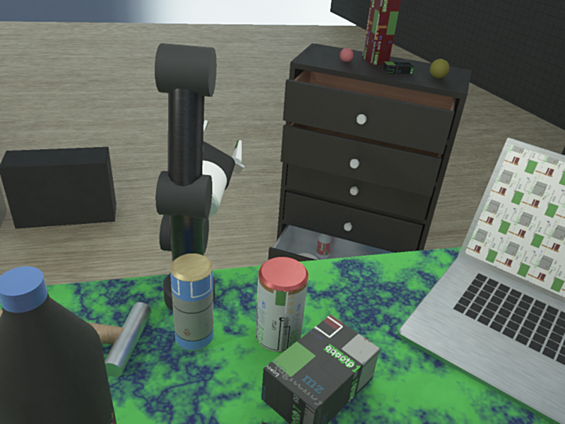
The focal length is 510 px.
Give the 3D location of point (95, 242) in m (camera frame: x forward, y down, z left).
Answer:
(2.001, 0.120, 0.727)

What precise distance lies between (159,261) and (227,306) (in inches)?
47.92

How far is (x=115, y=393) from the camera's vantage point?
2.110 feet

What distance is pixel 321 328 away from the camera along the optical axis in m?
0.68

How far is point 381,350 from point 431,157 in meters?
0.89

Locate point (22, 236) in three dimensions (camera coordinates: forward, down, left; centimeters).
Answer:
(200.3, 9.5, 101.4)

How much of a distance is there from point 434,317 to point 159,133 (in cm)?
231.2

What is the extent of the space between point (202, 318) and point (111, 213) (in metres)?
1.54

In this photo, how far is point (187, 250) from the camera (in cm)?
70.9

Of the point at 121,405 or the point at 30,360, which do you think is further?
the point at 121,405

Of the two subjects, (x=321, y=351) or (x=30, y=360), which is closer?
(x=30, y=360)

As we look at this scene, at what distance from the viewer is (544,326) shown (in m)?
0.77

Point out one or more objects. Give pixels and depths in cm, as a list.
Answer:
- box (319,373): 61.4 cm
- can (192,301): 65.0 cm

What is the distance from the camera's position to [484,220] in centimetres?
87.5

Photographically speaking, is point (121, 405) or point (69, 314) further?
point (121, 405)

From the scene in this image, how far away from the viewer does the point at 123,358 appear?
2.173 ft

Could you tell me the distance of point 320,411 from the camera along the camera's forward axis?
587mm

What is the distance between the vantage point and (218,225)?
214.8cm
